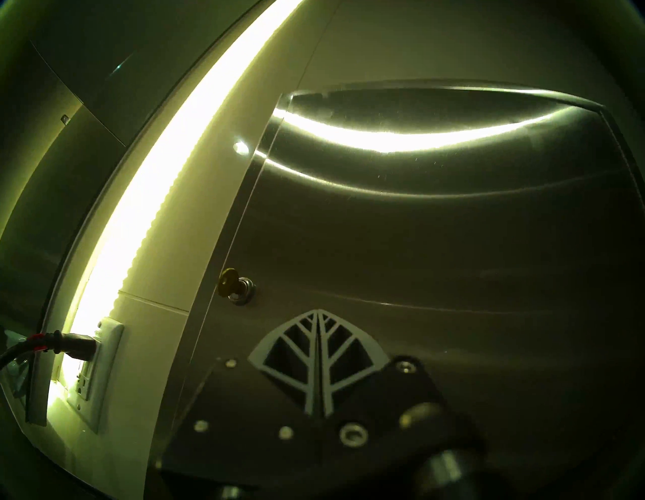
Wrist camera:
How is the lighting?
Dim, with a bright, overexposed light strip
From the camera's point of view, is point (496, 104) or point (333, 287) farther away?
point (496, 104)
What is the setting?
A metal cabinet against a light wall
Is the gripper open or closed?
The gripper is closed.
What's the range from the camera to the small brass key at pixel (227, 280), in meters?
approximately 0.175 meters
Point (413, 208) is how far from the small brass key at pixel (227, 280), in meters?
approximately 0.153 meters
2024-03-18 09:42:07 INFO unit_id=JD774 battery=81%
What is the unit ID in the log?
The unit ID is JD774.
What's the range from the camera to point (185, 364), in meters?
approximately 0.185 meters
